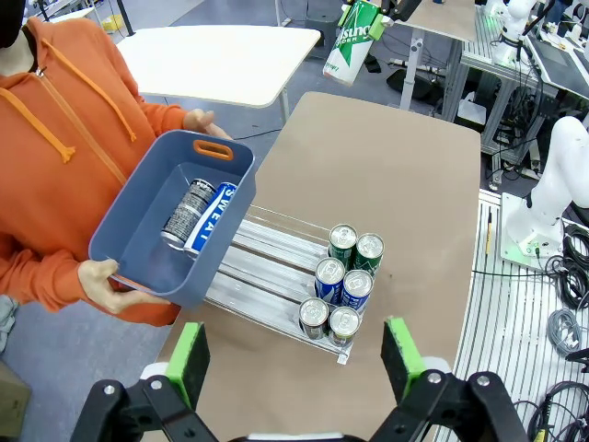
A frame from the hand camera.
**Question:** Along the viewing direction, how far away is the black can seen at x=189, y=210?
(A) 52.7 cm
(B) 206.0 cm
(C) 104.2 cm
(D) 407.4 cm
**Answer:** A

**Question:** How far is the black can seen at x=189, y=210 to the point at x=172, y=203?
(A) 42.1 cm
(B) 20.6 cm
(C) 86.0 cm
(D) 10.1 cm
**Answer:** D

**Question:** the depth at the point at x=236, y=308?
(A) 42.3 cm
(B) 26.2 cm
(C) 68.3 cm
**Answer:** C

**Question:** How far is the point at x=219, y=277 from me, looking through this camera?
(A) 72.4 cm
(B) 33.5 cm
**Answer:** A

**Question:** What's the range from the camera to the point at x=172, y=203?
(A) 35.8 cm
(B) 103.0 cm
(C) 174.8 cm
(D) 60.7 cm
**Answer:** D

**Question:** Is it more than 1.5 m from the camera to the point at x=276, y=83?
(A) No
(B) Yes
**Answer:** A

